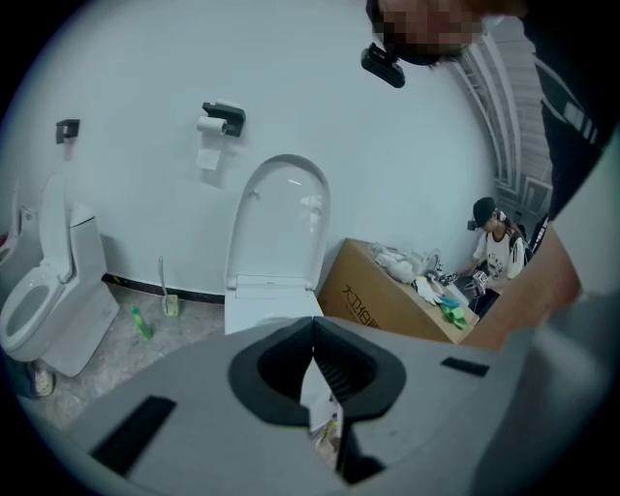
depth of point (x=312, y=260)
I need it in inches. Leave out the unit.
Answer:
25.3
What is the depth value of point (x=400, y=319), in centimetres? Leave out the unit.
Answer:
48.3
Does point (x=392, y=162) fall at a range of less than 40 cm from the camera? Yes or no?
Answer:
no
